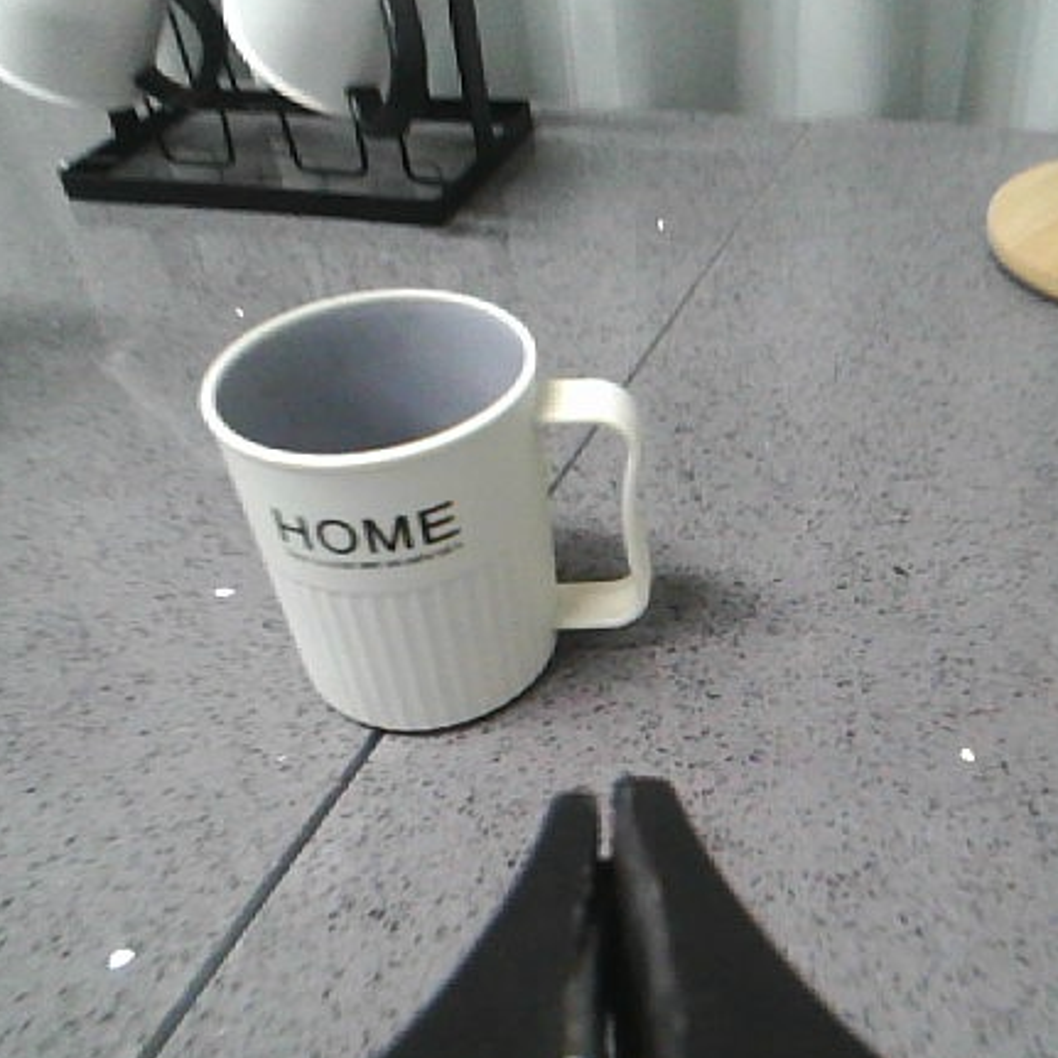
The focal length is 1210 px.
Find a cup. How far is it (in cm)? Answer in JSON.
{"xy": [374, 418], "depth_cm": 33.7}
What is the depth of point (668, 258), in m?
0.55
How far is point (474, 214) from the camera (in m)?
0.59
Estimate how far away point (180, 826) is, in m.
0.32
